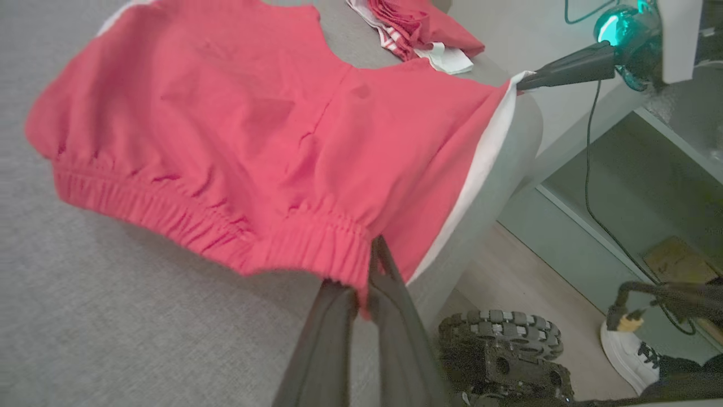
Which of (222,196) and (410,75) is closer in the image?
(222,196)

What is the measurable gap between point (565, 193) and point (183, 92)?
0.969 metres

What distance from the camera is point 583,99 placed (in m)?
0.712

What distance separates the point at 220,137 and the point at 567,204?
0.951 meters

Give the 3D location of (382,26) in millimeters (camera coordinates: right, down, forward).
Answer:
(27, -249, 359)

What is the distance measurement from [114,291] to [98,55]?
13.5 cm

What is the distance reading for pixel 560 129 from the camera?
2.558ft

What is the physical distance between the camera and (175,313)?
0.137 metres

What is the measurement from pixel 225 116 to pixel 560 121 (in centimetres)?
91.2

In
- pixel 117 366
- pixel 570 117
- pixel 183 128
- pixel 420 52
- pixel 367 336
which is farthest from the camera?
pixel 570 117

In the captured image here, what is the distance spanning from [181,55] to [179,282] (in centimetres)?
15.8

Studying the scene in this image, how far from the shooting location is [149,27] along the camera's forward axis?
7.71 inches

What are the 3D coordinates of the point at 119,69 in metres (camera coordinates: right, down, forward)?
(-0.146, -0.088, 0.159)

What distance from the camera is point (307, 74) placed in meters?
0.238

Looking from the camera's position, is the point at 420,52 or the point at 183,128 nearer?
the point at 183,128

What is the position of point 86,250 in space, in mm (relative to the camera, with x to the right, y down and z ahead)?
(-137, 17, 132)

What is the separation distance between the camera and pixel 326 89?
0.232 metres

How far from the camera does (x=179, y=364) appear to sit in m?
0.129

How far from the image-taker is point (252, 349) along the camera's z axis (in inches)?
5.76

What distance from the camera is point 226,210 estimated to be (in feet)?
0.425

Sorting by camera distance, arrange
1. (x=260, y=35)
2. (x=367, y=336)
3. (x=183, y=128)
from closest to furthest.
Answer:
(x=183, y=128)
(x=367, y=336)
(x=260, y=35)

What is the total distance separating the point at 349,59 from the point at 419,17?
0.122 meters
